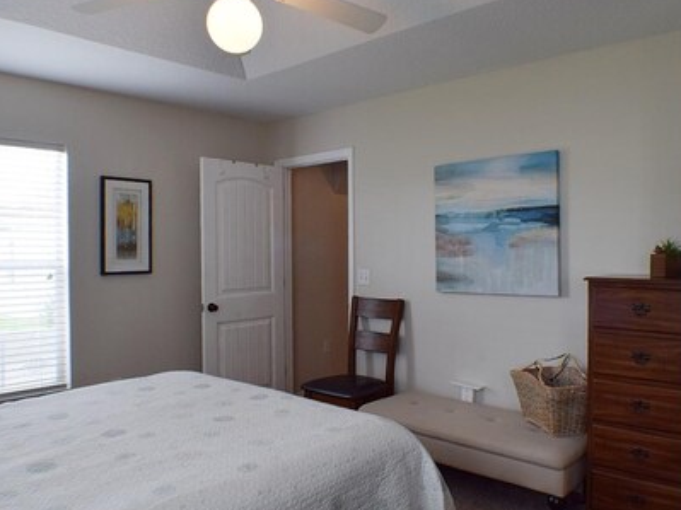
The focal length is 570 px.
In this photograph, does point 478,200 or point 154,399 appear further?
point 478,200

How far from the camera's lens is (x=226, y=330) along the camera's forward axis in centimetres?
433

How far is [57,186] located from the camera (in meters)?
3.71

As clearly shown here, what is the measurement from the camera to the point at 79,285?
3.75 m

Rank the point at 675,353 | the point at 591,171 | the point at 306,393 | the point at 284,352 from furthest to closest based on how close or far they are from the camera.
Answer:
1. the point at 284,352
2. the point at 306,393
3. the point at 591,171
4. the point at 675,353

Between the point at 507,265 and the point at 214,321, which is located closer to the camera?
the point at 507,265

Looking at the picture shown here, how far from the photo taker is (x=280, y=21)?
3.24 metres

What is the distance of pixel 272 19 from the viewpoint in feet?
10.7

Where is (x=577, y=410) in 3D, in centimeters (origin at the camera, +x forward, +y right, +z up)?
(284, 120, -79)

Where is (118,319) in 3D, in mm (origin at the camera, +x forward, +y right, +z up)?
(3949, -1496, -440)

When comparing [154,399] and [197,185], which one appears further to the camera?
[197,185]

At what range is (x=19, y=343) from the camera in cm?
354

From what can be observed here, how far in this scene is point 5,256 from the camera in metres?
3.49

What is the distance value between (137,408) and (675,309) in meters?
2.29

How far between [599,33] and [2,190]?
344 cm

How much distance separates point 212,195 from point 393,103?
1.48 meters

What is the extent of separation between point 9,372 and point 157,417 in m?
1.81

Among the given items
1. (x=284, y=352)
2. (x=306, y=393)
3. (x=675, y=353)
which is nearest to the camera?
(x=675, y=353)

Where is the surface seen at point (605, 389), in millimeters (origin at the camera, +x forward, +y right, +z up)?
(2628, 1245, -634)

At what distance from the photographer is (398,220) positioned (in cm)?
401

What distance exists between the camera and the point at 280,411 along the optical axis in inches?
88.3

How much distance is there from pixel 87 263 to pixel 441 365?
241cm

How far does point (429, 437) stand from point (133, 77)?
2752 millimetres
